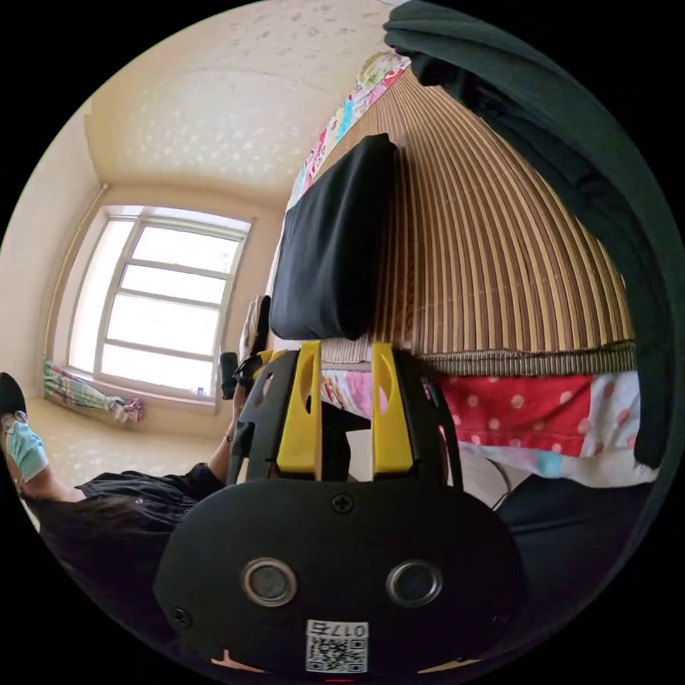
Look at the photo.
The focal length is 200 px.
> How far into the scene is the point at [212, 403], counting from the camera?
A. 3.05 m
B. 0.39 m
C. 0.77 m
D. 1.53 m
D
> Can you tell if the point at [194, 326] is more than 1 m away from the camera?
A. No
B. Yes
B
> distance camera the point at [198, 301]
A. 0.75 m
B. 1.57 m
B
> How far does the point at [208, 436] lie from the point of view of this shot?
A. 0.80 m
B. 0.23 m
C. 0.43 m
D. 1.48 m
D
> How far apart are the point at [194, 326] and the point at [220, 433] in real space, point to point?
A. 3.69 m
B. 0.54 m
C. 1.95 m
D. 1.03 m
D
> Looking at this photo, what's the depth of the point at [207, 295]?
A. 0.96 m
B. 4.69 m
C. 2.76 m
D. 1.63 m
D
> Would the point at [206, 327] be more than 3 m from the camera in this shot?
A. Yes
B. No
B
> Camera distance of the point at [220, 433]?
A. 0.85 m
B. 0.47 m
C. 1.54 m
C
